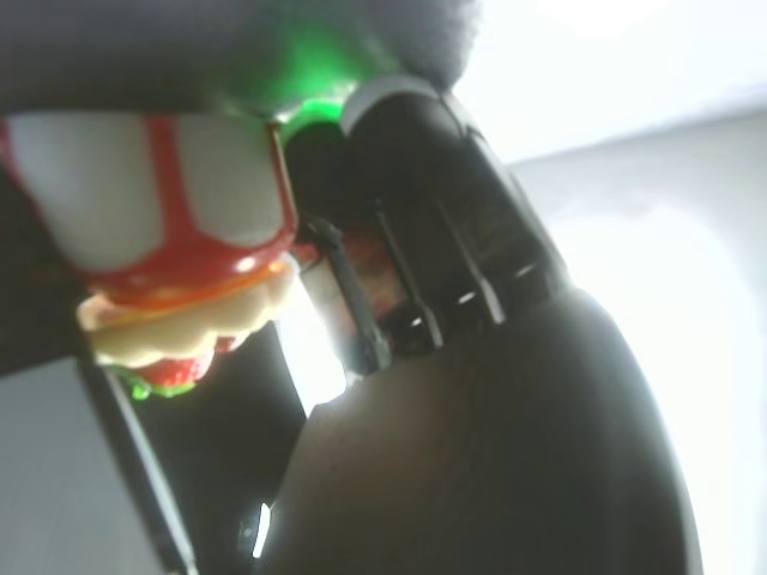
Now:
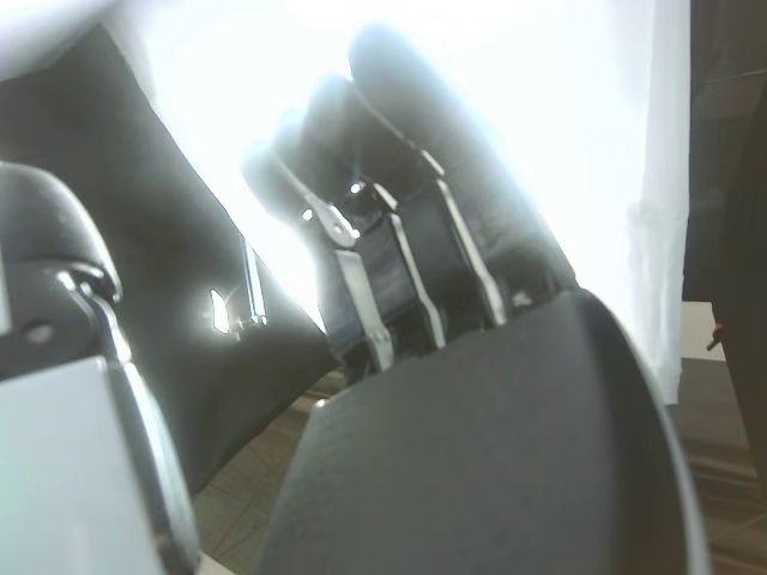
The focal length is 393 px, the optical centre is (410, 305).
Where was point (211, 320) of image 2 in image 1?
[250, 543]
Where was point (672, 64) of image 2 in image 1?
out of view
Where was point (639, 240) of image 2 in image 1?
out of view
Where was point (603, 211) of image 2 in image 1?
out of view
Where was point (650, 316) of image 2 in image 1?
out of view
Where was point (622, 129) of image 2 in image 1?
out of view
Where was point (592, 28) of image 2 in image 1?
out of view
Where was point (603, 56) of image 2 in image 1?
out of view
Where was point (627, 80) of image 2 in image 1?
out of view
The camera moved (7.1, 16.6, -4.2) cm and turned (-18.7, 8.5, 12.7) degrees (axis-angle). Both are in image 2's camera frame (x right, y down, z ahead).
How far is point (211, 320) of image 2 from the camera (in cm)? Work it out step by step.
Same point in image 1: (250, 543)
Lens distortion: small
Corrected for the turn = (250, 543) rotated by (18.7, -8.5, -12.7) degrees = (246, 433)
Shift in y = 433 - 320 = 113 px
Pixels from centre = 433 - 305 = 128 px
Depth = (focal length × move down - pixels from centre × move ahead) / shift = (393 × 16.6 - 128 × (-4.2)) / 113 = (6523.8 - (-537.6)) / 113 = 7061.4 / 113 = 62.5 cm
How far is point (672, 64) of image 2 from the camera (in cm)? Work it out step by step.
Same point in image 1: out of view, so can't triangulate
Depth ≈ 35.1 cm
